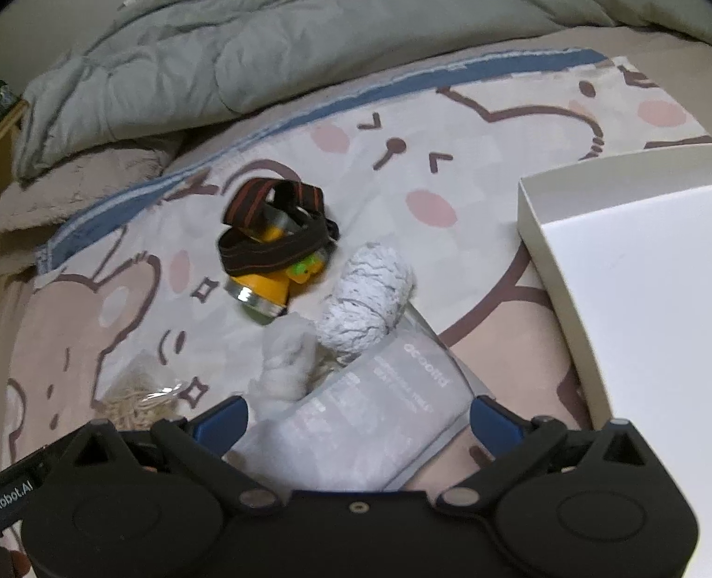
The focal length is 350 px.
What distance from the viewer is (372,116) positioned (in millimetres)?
316

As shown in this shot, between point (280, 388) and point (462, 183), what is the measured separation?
0.21 metres

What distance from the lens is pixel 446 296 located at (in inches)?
9.04

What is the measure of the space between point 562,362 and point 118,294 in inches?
17.58

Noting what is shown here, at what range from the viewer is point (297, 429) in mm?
162

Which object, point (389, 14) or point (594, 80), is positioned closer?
point (594, 80)

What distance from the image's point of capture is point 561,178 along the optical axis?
0.647ft

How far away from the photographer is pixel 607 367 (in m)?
0.17

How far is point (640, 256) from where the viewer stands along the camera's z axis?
189 millimetres

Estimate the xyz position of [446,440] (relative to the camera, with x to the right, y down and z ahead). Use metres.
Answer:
(0.048, 0.080, 0.167)

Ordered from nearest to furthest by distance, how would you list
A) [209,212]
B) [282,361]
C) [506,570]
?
[506,570] < [282,361] < [209,212]

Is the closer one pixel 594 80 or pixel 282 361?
pixel 282 361

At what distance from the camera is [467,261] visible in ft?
0.78

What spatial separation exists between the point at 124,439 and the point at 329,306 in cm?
15.1

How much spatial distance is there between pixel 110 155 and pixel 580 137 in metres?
0.64

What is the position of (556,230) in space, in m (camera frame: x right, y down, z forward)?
(0.147, -0.046, 0.223)

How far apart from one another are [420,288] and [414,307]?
0.02 metres

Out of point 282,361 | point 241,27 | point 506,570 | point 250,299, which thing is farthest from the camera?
point 241,27

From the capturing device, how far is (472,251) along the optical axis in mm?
241

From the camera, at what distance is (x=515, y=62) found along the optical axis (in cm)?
33.9

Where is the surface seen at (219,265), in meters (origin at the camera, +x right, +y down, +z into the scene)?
(-0.130, -0.024, 0.314)

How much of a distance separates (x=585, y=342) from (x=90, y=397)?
0.45m
